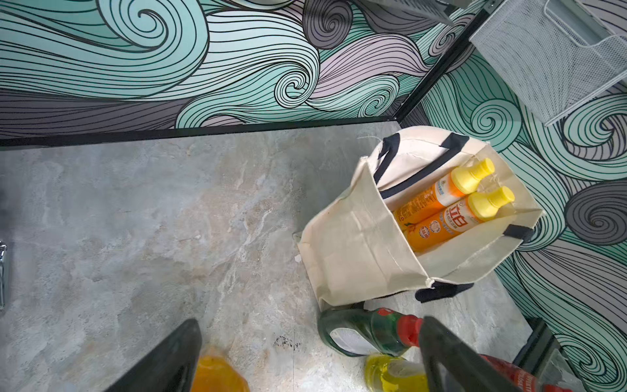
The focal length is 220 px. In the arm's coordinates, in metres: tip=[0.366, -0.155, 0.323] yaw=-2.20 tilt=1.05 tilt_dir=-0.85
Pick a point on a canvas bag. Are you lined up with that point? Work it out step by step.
Canvas bag: at (362, 263)
Spot straight below the gripper: (240, 336)
Offset right in the picture ≈ 0.128 m
Offset up in the picture ≈ 0.075 m
Picture right, in the arm's axes = (cos(yaw), sin(yaw)) = (cos(-2.20), sin(-2.20)) = (-0.589, -0.808)
Picture up, in the arm's axes = (-sin(yaw), cos(yaw)) = (0.808, -0.589)
Move = offset right * picture right + offset up * picture up = 0.128 * (-0.589, -0.808) + 0.075 * (0.808, -0.589) = (-0.015, -0.148) m
Goal = tip + move = (0.366, -0.155) + (-0.015, -0.148) = (0.351, -0.303) m
Length of the move = sqrt((-0.015)^2 + (-0.148)^2) = 0.149 m
Lined up (within 0.02 m)? 0.149 >= 0.02, so no
